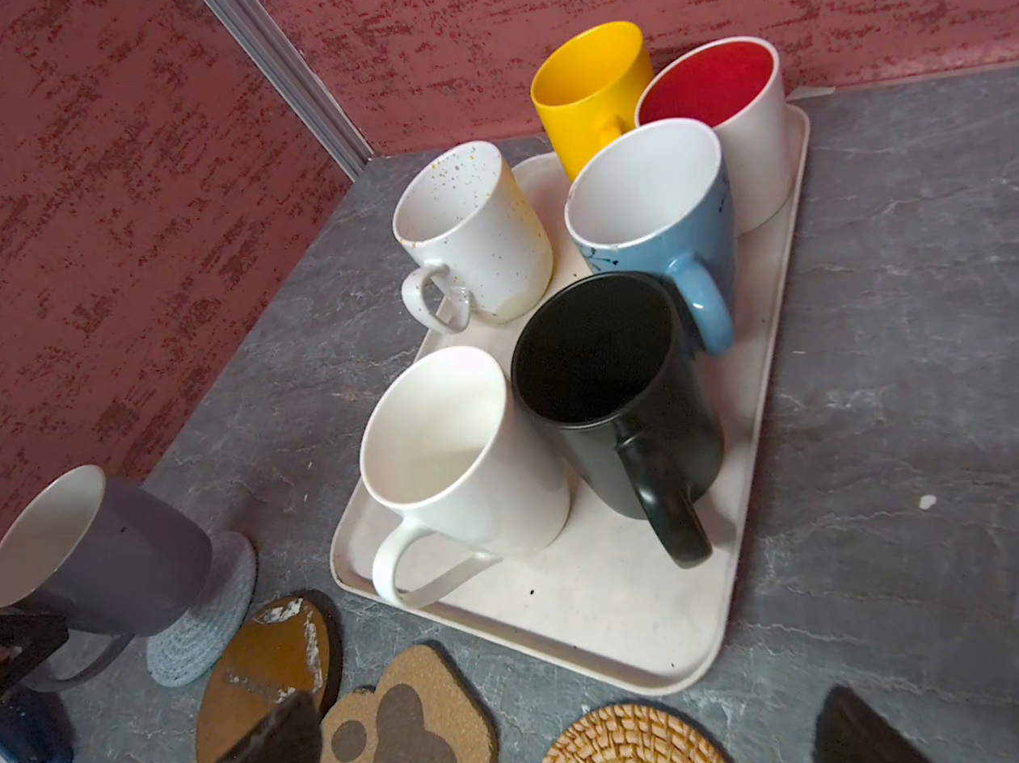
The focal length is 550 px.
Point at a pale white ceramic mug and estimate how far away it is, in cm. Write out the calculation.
Position in the image: (501, 249)
Edges: (422, 170), (504, 321)
Size in the image = √((504 - 422)² + (321 - 170)²) = 172 px
Real size ≈ 12.0 cm
Distance from the camera = focal length · real size / size in the image = 550 · 12.0 / 172 = 38.4 cm
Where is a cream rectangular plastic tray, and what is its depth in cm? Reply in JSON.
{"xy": [593, 605], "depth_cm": 28.6}
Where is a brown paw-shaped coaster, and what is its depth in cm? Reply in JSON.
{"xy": [410, 747], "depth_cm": 29.0}
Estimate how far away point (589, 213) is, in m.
0.30
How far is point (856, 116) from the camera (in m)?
0.37
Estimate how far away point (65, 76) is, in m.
0.51
